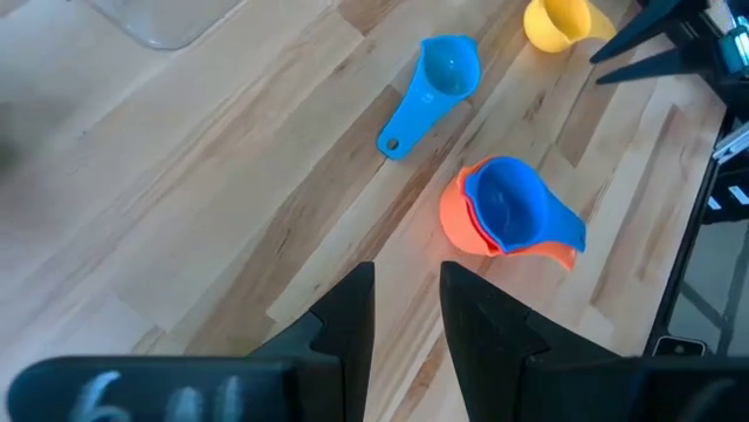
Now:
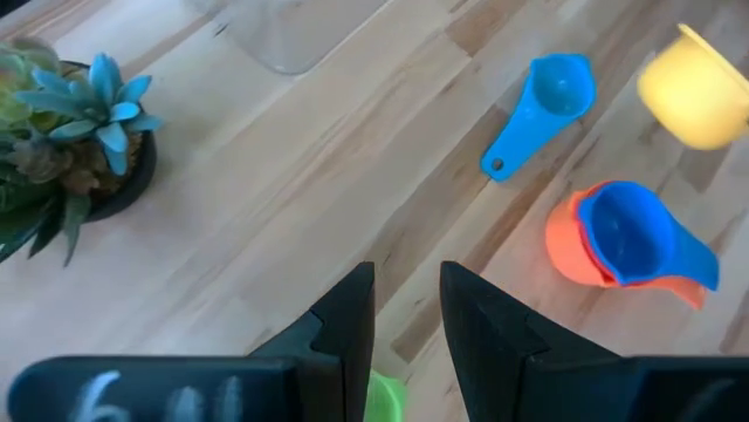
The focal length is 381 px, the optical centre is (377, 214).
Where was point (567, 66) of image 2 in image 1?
[455, 47]
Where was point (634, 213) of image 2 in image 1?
[515, 187]
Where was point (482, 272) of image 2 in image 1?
[382, 249]
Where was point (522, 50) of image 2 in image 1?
[415, 31]
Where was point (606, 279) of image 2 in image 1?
[492, 248]
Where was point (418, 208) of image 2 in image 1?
[314, 190]
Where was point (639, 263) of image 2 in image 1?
[519, 232]
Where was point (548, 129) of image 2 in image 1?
[438, 109]
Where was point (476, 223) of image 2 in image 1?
[374, 202]
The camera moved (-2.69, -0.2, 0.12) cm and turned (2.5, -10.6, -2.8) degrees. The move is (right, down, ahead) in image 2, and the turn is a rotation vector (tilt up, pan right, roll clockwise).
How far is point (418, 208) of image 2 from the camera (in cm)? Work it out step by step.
Same point in image 1: (314, 190)
Lens distortion: small
Without the rotation = (314, 190) rotated by (-2.5, 10.6, 2.8) degrees = (386, 206)
Shift in x = 386 − 418 = -32 px
Pixels from centre = 386 − 377 = 9 px
Depth = (focal length × move right − pixels from centre × move ahead) / shift = (381 × (-2.69) − 9 × 0.12) / (-32) = (-1024.89 − 1.08) / (-32) = -1025.97 / (-32) = 32.1 cm
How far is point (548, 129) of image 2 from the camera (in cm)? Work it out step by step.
Same point in image 1: (438, 109)
Lens distortion: small
Without the rotation = (438, 109) rotated by (-2.5, 10.6, 2.8) degrees = (517, 127)
Shift in x = 517 − 548 = -31 px
Pixels from centre = 517 − 377 = 140 px
Depth = (focal length × move right − pixels from centre × move ahead) / shift = (381 × (-2.69) − 140 × 0.12) / (-31) = (-1024.89 − 16.8) / (-31) = -1041.69 / (-31) = 33.6 cm
